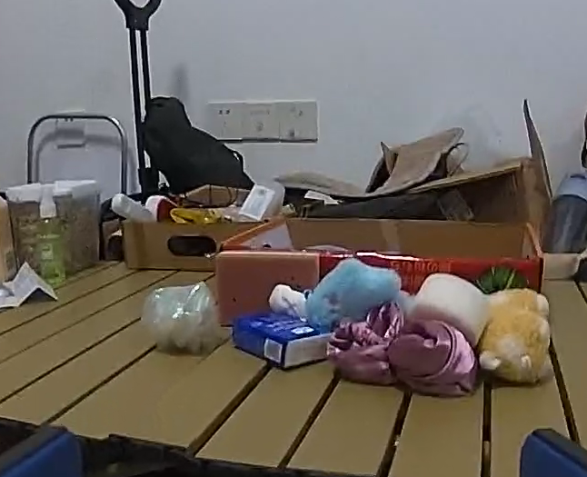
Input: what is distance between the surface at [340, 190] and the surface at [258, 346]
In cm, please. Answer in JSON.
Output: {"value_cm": 50.4}
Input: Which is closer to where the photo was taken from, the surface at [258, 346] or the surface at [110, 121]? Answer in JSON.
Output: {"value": "surface at [258, 346]"}
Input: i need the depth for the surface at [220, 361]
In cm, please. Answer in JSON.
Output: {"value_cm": 55.0}
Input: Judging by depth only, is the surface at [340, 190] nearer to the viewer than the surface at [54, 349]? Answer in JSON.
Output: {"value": false}
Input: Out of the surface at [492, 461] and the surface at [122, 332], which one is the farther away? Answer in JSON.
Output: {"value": "surface at [122, 332]"}
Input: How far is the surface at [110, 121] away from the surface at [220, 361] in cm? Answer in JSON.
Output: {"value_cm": 114.4}
